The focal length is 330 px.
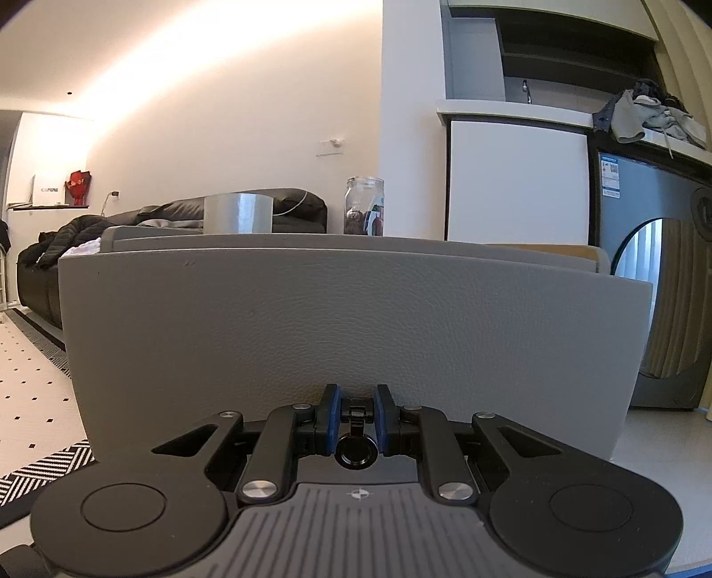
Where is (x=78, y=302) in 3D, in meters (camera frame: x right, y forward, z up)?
(-0.155, 0.135, 0.007)

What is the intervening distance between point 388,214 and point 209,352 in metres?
1.09

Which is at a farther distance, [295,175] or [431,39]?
[295,175]

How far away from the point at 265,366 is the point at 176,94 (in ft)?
9.99

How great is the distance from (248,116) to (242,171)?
39.9cm

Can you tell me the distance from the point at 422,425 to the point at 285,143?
6.674 ft

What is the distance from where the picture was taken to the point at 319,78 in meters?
1.61

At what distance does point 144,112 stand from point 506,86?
3.00m

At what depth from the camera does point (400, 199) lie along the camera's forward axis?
44.15 inches

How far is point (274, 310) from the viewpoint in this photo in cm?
13.1

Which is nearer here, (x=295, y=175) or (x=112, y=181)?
(x=295, y=175)

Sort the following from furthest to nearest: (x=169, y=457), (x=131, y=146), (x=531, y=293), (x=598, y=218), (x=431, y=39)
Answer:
(x=131, y=146), (x=431, y=39), (x=598, y=218), (x=531, y=293), (x=169, y=457)

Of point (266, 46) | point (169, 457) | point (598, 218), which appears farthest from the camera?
point (266, 46)

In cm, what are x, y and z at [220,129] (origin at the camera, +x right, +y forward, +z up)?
(-96.9, 191.9, 130.4)

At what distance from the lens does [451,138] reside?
91.7cm

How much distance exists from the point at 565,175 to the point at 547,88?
87.5 centimetres

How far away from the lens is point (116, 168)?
246.5 centimetres

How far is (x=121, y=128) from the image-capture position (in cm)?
237.4

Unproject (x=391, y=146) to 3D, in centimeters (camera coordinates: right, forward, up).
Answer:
(12.1, 109.6, 61.7)

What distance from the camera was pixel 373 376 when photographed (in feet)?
0.45

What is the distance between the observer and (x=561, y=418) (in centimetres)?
14.1

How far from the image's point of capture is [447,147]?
3.238 ft

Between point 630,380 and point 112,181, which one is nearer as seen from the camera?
point 630,380
